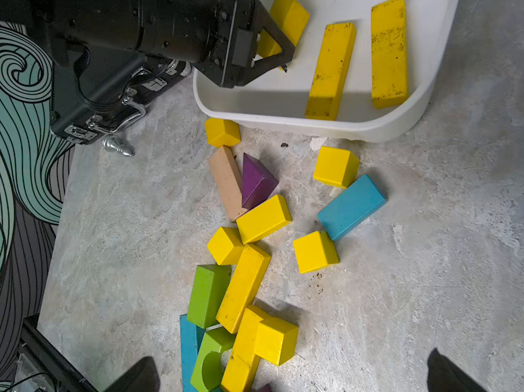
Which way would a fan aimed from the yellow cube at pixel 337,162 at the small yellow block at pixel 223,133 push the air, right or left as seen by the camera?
left

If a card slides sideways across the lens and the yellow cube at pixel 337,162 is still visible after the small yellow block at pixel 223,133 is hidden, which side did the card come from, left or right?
left

